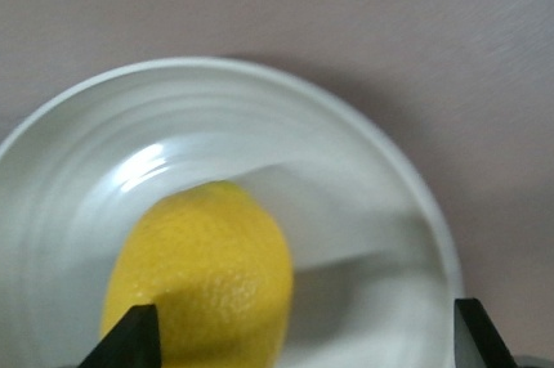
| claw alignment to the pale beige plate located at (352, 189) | right 15mm, then up 31mm |
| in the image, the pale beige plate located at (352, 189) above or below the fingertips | above |
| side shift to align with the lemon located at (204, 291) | left 33mm |
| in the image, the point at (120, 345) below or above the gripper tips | below |
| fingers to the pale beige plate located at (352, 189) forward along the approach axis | 34mm |
